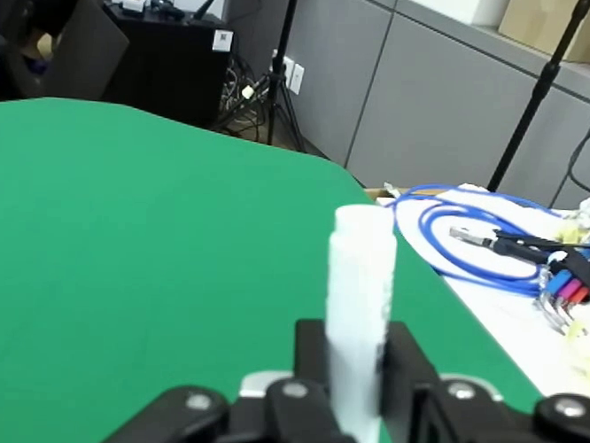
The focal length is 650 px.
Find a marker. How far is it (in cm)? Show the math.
Position in the image: (360, 287)
Edges: (325, 334), (385, 339)
Size in pixels = √((385 - 325)² + (339 - 334)²) = 60 px
Real size ≈ 1.4 cm
Distance = focal length · real size / size in pixels = 650 · 1.4 / 60 = 15.2 cm
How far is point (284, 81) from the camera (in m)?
2.933
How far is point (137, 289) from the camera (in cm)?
57.5
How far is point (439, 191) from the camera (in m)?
0.976
